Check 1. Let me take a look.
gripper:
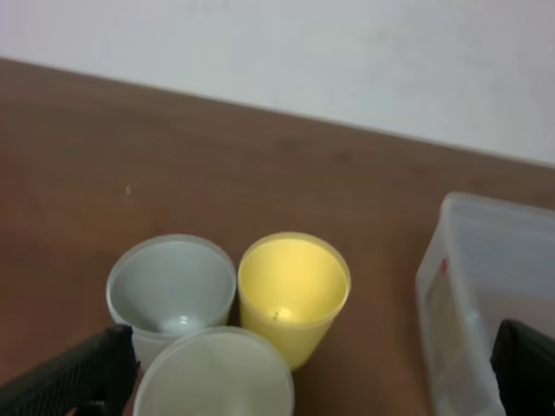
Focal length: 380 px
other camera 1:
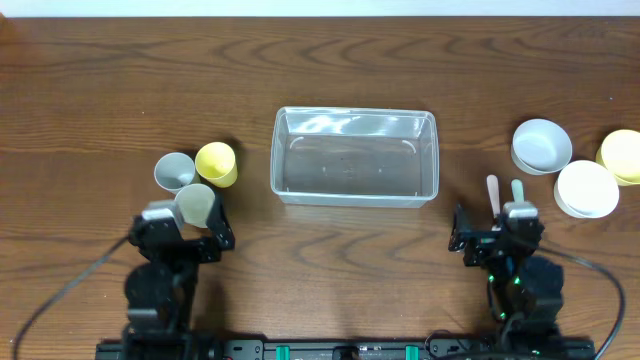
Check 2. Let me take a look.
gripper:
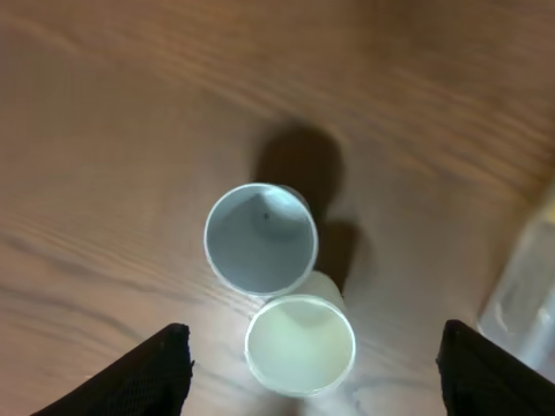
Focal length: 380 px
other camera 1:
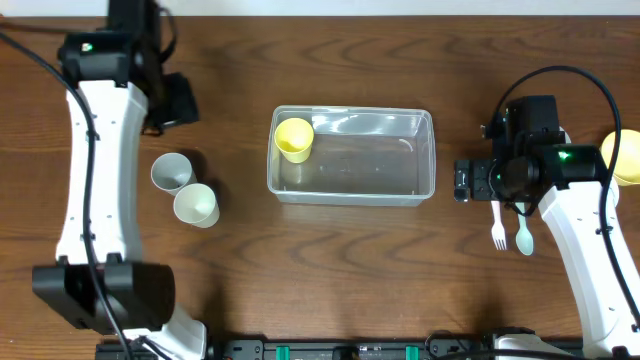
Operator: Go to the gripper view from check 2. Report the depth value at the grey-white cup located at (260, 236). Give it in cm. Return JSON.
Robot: {"value_cm": 33.7}
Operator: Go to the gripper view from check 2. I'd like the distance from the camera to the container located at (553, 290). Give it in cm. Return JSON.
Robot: {"value_cm": 21.6}
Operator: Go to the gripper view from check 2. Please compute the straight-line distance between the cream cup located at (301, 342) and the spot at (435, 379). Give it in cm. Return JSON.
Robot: {"value_cm": 13.9}
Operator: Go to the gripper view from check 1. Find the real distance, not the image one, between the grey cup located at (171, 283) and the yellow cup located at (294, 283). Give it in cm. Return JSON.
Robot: {"value_cm": 9.5}
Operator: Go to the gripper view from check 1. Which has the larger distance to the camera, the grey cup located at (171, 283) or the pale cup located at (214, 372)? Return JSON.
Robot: {"value": "grey cup"}
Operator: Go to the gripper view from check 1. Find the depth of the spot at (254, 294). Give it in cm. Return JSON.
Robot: {"value_cm": 29.9}
